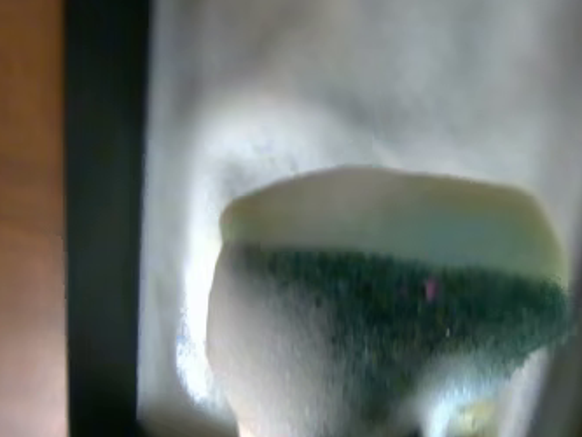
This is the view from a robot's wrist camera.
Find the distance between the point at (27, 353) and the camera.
304 millimetres.
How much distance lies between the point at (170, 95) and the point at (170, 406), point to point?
144 millimetres.
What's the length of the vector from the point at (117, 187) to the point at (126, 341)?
73 millimetres.
